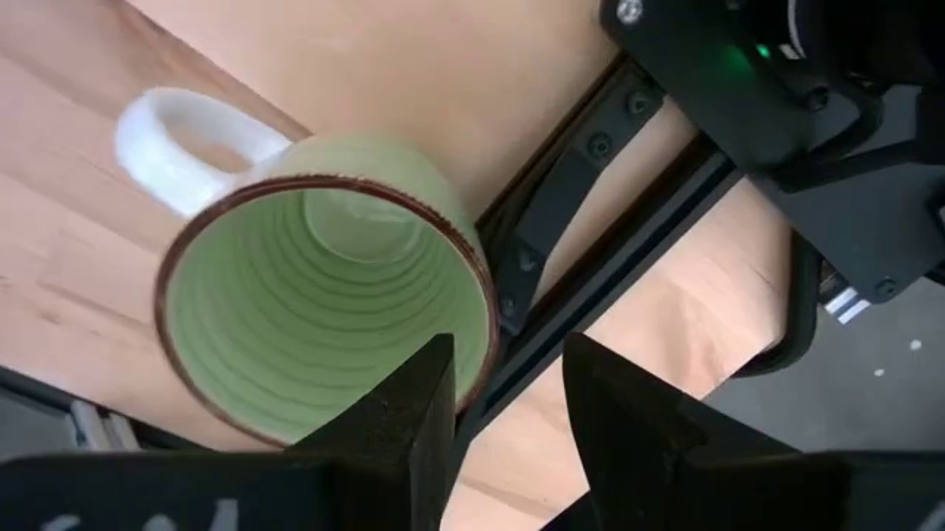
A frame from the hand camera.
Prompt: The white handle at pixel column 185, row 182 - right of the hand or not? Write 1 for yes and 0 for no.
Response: 0

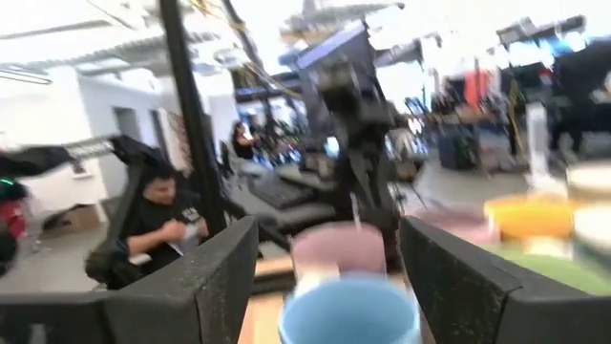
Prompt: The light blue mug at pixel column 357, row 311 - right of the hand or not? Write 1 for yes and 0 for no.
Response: 1

